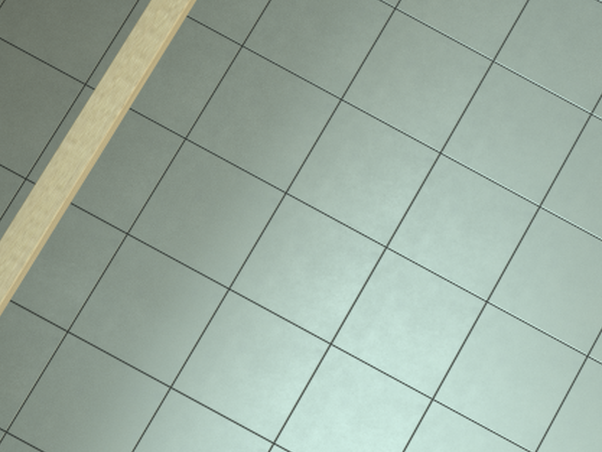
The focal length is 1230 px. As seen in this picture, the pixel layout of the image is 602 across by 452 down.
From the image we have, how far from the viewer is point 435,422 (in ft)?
11.0

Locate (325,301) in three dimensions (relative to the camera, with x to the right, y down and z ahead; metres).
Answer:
(0.07, 0.21, 3.51)

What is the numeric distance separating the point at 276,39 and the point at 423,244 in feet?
2.42

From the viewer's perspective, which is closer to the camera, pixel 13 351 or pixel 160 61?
pixel 13 351

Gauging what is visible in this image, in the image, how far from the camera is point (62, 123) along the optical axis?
12.3ft

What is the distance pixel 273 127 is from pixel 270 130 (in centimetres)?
1

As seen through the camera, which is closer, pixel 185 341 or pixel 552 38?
pixel 185 341

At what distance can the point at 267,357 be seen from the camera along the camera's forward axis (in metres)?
3.46

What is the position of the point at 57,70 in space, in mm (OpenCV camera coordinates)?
(-676, -408, 3808)

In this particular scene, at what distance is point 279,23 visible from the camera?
3.84 meters

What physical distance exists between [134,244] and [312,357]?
0.59m

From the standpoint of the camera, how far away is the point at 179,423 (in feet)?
11.2

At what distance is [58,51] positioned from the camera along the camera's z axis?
3.83 metres

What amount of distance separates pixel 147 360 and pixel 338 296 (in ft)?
1.82

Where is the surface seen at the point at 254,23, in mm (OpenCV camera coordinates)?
(-121, -551, 3840)

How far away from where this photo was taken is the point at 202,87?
377 centimetres

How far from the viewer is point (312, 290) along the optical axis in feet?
11.6

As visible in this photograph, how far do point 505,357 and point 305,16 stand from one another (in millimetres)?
1153

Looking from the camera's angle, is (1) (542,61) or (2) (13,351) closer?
(2) (13,351)

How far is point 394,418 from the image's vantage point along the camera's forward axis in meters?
3.38

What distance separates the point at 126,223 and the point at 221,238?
0.27 meters
